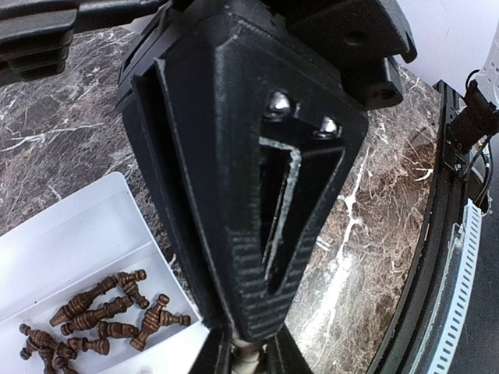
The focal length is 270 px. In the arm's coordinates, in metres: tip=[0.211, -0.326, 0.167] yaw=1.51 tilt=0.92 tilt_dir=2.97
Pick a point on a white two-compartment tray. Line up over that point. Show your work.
White two-compartment tray: at (90, 237)
Going straight down, the gripper lands at: (249, 329)
Error right in the picture ≈ -0.141 m
Error up in the picture ≈ 0.076 m
Picture right, in the arm's axes = (cos(yaw), sin(yaw)) = (cos(1.51), sin(1.51)) = (0.061, 0.998)
Picture up, in the arm's axes = (-sin(yaw), cos(yaw)) = (-0.998, 0.061)
Move = error right * picture right + error up * picture up = -0.141 * (0.061, 0.998) + 0.076 * (-0.998, 0.061) = (-0.084, -0.136) m
Target = tip + move = (0.211, -0.326) + (-0.084, -0.136) = (0.127, -0.462) m
Length of the move = sqrt((-0.084)^2 + (-0.136)^2) = 0.160 m
Lined up already (within 0.02 m)? 0.160 >= 0.02, so no
